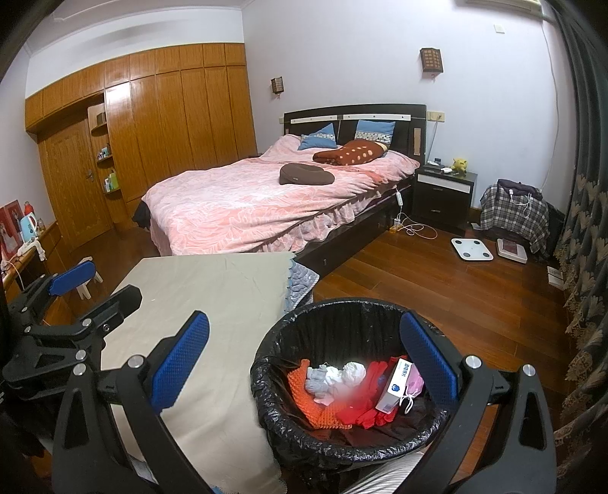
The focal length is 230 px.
Which is the more distant of the white-and-blue carton box at (395, 384) and the point at (213, 68)? Tell me briefly. Answer: The point at (213, 68) is the farther one.
Which is the more distant of the point at (129, 122) and the pink face mask at (414, 384)? Tell me briefly. Answer: The point at (129, 122) is the farther one.
Which is the more distant of the point at (204, 240) and the point at (202, 195)? Tell me briefly. Answer: The point at (202, 195) is the farther one.
Which is the more distant of the point at (421, 357) and the point at (279, 421)? Tell me briefly. Answer: The point at (279, 421) is the farther one.
how far away is the point at (282, 95) from the camera in this shot
Round it. Tell me briefly. Answer: That's 269 cm.
